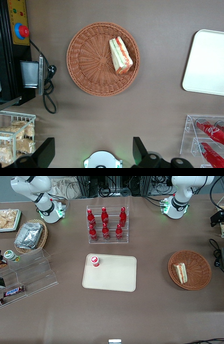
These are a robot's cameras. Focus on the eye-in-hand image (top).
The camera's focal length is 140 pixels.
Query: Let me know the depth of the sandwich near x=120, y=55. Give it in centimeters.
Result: 49.1 cm.
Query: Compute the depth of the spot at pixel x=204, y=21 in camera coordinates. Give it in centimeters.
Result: 55.3 cm.
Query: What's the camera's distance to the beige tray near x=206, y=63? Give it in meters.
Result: 0.590 m.
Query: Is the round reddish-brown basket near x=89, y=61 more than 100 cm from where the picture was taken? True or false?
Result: False.
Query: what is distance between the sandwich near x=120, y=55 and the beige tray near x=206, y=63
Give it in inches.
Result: 15.5 in.
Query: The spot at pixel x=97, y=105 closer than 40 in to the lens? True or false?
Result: True.
